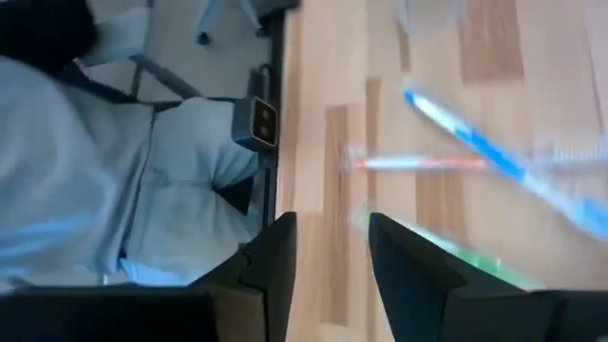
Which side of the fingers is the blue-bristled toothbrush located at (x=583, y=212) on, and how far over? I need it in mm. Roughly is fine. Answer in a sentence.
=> The lateral move that lines the hand up with the blue-bristled toothbrush located at (x=583, y=212) is 182 mm to the right.
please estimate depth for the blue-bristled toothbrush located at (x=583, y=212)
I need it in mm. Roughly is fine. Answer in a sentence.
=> The blue-bristled toothbrush located at (x=583, y=212) has a depth from the camera of 210 mm.
